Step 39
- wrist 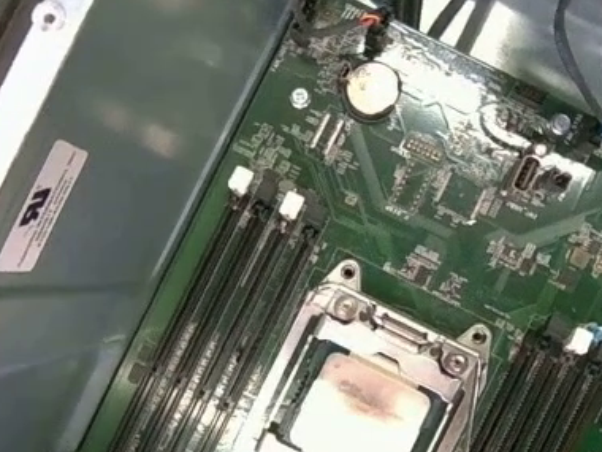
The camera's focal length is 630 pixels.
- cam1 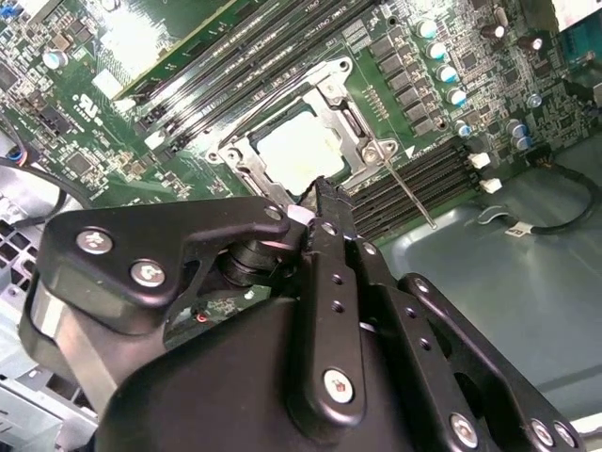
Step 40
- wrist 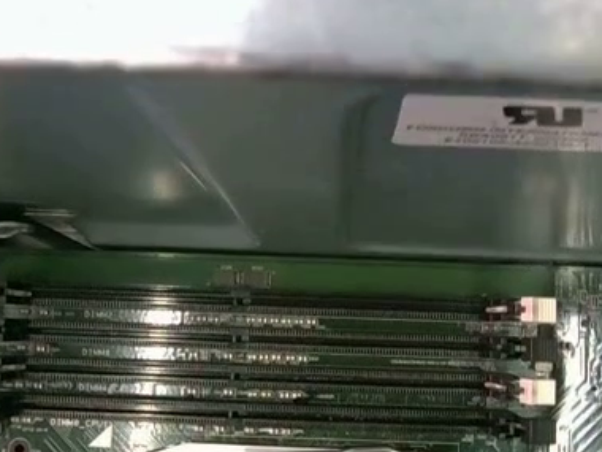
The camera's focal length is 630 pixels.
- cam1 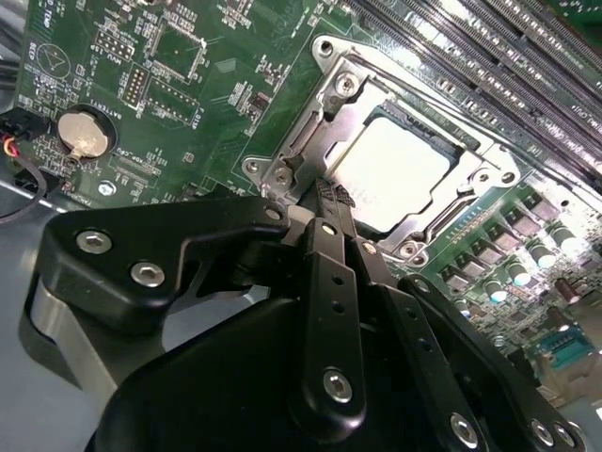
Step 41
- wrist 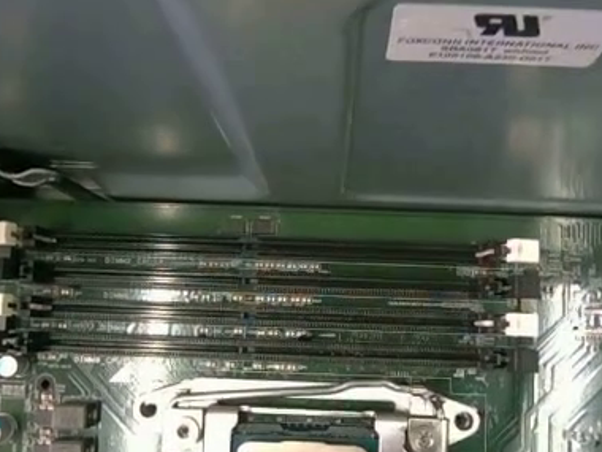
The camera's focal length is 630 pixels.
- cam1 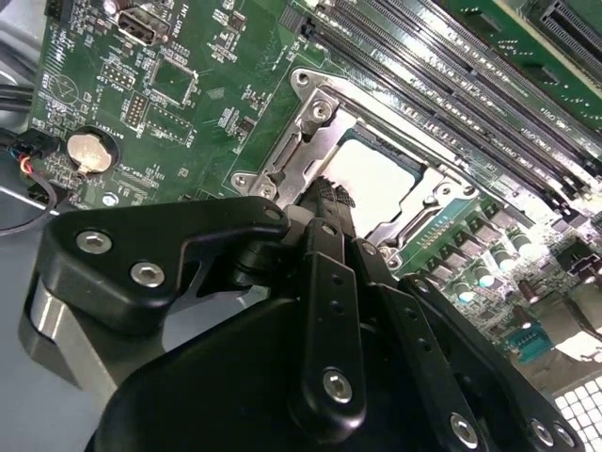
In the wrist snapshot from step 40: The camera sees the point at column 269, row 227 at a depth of 140 millimetres.
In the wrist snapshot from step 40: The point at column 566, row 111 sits 64 millimetres from the camera.
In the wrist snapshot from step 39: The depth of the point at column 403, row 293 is 238 millimetres.
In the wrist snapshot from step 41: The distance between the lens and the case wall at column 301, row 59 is 96 millimetres.
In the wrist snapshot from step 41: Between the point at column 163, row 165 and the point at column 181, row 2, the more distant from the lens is the point at column 163, row 165.
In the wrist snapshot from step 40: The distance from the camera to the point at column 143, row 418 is 172 millimetres.
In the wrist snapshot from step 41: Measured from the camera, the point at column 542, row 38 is 85 millimetres away.
